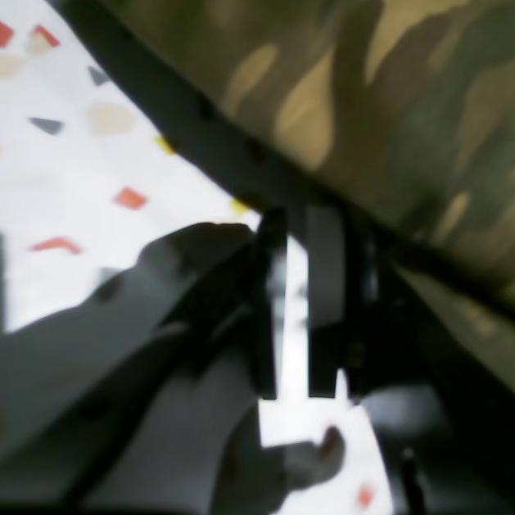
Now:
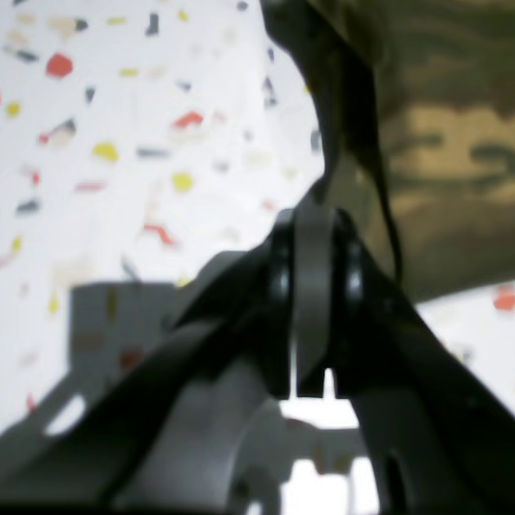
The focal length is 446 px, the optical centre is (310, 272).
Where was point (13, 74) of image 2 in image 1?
out of view
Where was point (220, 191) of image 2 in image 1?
[47, 166]
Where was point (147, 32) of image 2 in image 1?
out of view
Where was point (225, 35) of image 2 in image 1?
out of view
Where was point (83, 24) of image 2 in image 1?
out of view
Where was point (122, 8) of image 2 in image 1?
out of view
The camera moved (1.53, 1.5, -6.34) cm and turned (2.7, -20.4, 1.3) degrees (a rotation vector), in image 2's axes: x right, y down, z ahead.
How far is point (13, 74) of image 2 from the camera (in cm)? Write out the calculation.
Same point in image 1: out of view, so can't triangulate
Depth by eye ≈ 20.1 cm
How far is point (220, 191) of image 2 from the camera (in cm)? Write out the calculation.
Same point in image 1: (47, 166)
Lens distortion: small
Corrected for the turn = (47, 166) rotated by (-2.7, 20.4, -1.3) degrees = (230, 203)
Shift in y = 203 - 191 = 12 px
Pixels from centre = 203 - 272 = -69 px
Depth = (focal length · move down - pixels from centre · move ahead) / shift = (446 · 1.5 - (-69) · (-6.34)) / 12 = (669 - 437.46) / 12 = 231.54 / 12 = 19.3 cm
